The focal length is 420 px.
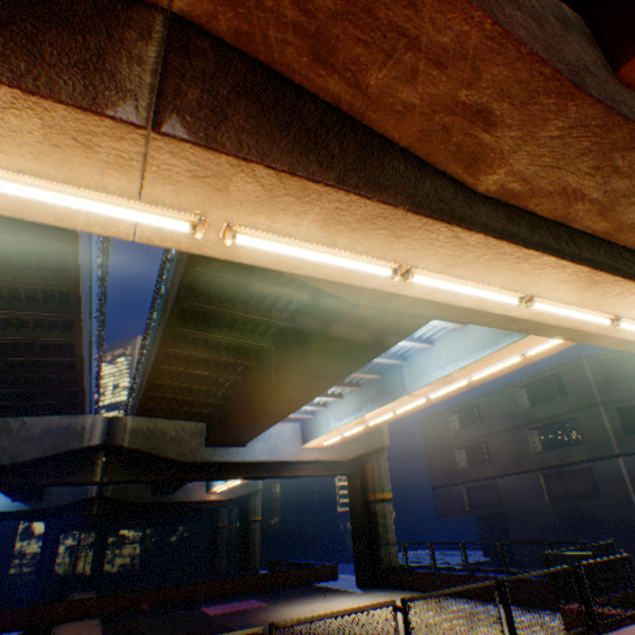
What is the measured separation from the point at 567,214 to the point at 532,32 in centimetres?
239

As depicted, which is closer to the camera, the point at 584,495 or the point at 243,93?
the point at 243,93

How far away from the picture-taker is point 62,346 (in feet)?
48.1

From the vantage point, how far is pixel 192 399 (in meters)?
19.4

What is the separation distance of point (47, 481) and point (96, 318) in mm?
9352

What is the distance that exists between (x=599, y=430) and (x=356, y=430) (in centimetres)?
1507

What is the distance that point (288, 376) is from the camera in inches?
521

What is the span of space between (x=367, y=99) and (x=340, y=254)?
5.27ft

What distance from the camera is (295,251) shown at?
456cm

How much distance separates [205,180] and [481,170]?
3.02 meters

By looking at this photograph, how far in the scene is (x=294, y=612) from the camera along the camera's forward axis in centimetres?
1899

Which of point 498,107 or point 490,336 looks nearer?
point 498,107

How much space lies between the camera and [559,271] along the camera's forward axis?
5430 mm

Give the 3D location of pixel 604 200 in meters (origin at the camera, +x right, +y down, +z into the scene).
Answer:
(3.68, -1.49, 5.12)

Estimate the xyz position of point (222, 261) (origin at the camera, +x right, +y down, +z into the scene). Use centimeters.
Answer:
(-234, -139, 1063)

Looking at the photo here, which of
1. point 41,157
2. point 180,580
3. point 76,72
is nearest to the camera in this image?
point 76,72

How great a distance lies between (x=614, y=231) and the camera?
574 cm

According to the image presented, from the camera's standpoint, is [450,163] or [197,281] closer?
[450,163]

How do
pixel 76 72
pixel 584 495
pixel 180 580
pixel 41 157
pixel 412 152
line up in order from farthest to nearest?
1. pixel 180 580
2. pixel 584 495
3. pixel 412 152
4. pixel 41 157
5. pixel 76 72

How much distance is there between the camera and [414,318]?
9.90 m

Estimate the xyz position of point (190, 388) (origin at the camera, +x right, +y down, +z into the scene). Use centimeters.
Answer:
(-569, 322, 1931)

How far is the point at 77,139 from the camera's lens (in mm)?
3305

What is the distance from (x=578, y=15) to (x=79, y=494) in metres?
48.5
